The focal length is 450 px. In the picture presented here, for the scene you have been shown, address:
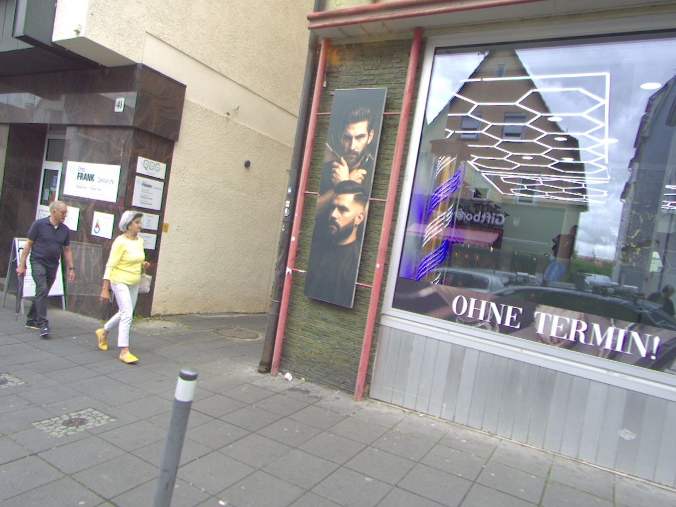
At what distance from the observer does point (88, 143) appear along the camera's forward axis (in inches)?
284

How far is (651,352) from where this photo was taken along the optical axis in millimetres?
3368

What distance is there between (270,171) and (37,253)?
4665 mm

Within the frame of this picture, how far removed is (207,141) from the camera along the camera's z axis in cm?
788

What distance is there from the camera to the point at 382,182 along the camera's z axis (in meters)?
4.50

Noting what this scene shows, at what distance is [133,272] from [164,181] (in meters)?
2.54

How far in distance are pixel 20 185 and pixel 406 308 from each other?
841cm

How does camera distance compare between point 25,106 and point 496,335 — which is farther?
point 25,106

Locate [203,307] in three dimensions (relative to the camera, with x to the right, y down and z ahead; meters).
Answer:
(-2.47, 0.96, 8.30)

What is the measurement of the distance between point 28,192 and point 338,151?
7.50 meters

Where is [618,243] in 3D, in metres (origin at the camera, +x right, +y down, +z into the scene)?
(4.49, -0.15, 7.33)

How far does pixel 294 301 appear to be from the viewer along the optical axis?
196 inches

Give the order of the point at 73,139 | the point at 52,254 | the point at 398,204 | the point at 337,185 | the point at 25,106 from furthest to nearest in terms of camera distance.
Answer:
the point at 25,106
the point at 73,139
the point at 52,254
the point at 337,185
the point at 398,204

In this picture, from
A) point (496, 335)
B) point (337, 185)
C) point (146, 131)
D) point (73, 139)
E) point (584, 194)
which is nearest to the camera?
point (496, 335)

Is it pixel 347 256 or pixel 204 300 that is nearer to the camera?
pixel 347 256

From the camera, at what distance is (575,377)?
361 centimetres

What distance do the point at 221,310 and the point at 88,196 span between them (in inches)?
118

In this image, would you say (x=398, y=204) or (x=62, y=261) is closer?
(x=398, y=204)

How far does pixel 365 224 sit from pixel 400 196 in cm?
43

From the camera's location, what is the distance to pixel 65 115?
7.48m

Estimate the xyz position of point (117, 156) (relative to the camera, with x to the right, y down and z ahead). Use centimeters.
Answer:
(-329, -138, 678)

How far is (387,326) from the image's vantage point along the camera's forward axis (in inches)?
175

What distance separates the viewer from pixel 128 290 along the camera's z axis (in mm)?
5107
